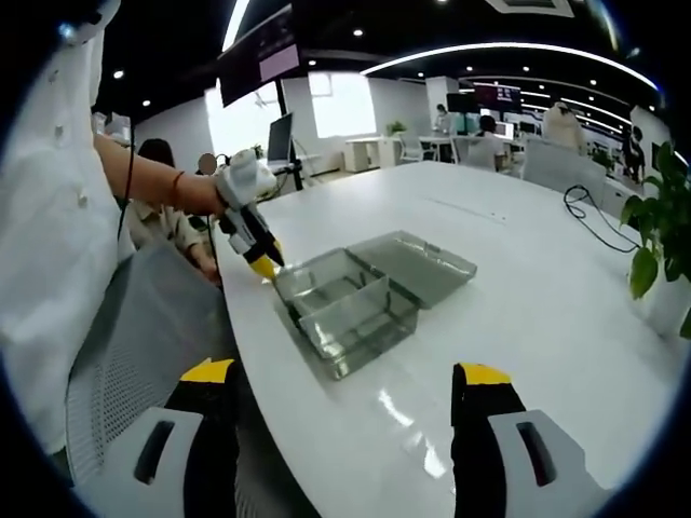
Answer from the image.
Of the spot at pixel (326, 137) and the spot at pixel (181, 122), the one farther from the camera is the spot at pixel (326, 137).
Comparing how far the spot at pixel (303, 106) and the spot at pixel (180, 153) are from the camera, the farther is the spot at pixel (303, 106).
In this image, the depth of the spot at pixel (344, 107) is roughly 4.46 meters.
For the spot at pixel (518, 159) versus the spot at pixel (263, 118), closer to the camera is the spot at pixel (518, 159).
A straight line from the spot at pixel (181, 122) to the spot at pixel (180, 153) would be 0.71 meters long.
